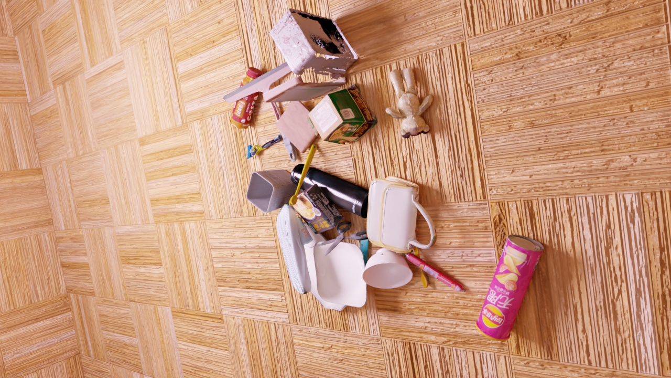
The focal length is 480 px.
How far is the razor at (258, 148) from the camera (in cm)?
138.4
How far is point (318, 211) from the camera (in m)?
1.205
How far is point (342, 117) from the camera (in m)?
1.093
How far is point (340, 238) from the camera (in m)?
1.165
